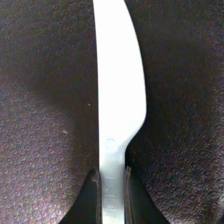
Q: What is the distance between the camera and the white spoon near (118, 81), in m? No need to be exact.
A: 0.09 m from the camera.
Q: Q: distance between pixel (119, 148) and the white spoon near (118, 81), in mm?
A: It comes to 31 mm.
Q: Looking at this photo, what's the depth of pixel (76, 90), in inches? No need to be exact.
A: Roughly 4 in from the viewpoint.
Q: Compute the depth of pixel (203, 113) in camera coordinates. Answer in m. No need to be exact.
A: Roughly 0.09 m from the viewpoint.
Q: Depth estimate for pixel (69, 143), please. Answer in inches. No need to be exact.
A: 4 in.
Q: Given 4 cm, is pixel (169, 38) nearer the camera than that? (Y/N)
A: N
